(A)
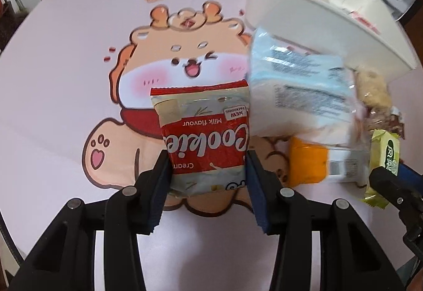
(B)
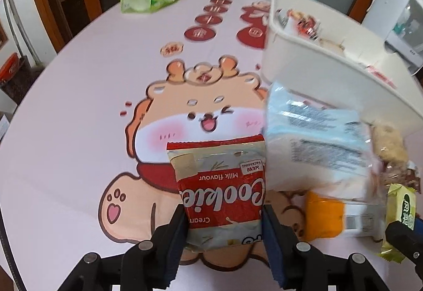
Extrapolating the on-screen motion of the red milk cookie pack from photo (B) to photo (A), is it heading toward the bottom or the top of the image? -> the top
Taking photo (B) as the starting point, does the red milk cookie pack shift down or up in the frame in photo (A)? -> up
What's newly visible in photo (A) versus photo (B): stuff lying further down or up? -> down
